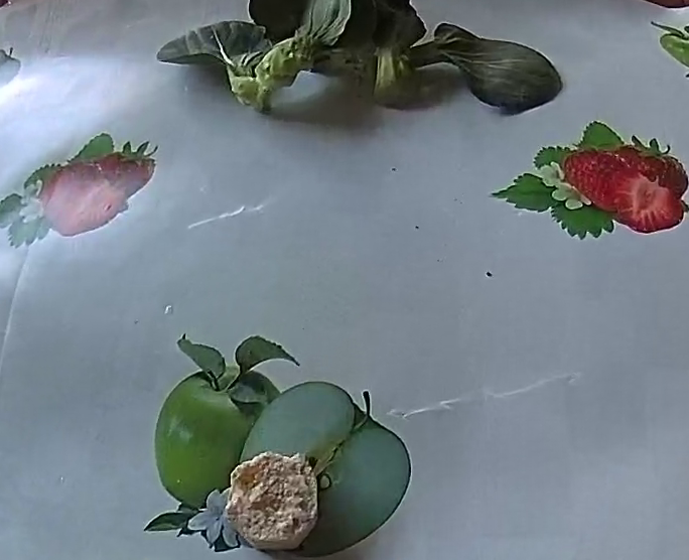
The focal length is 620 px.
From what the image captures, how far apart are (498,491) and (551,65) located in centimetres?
23.8

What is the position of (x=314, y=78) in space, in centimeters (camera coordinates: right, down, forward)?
(-1.4, -11.3, 33.2)

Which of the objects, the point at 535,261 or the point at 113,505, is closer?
the point at 113,505

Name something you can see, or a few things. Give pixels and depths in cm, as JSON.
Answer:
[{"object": "pale chunk", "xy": [274, 501], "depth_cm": 17.8}]

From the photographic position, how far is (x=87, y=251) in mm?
269

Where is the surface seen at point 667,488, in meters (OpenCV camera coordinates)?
(0.106, 0.060, 0.173)

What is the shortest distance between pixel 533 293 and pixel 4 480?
22.0 centimetres

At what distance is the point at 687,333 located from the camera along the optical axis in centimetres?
21.0

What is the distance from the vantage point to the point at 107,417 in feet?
0.722

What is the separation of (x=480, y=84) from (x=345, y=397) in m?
0.187

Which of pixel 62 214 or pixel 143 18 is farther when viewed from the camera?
pixel 143 18

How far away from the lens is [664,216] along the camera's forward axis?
0.812 ft

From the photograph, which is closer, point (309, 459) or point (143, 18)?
point (309, 459)

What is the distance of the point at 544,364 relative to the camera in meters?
0.212

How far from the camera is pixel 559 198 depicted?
10.25 inches

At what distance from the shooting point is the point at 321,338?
22.8cm

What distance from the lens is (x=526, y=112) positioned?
0.298 m

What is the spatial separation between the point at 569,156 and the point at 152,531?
0.786ft
